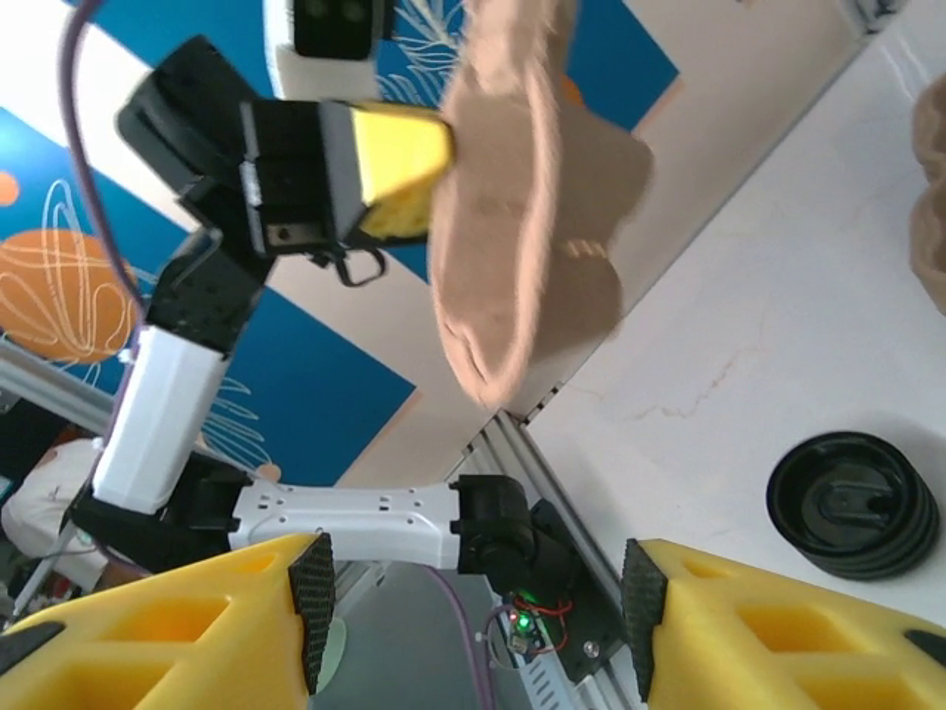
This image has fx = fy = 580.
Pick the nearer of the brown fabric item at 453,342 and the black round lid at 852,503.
The brown fabric item
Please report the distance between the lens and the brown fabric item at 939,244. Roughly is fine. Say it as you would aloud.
Thirty-eight centimetres
